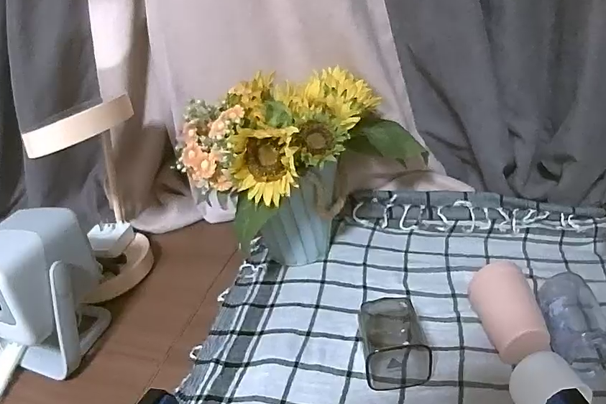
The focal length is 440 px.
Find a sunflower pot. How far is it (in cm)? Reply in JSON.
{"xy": [297, 234], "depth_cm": 61.4}
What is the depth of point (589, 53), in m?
0.487
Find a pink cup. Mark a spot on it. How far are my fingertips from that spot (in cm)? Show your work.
Where the fingertips would meet: pixel (361, 381), depth: about 13.1 cm
Pink cup: pixel (501, 295), depth: about 47.3 cm
Ahead = object depth - fingertip depth = 47.3 - 13.1 = 34.2 cm
Right of the fingertips: about 15.4 cm
Down from the fingertips: about -0.2 cm
Straight-line distance = sqrt(ahead^2 + right^2 + down^2) = sqrt(34.2^2 + 15.4^2 + (-0.2)^2) = 37.5 cm
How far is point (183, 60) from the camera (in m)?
0.591
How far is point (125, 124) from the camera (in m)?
0.688
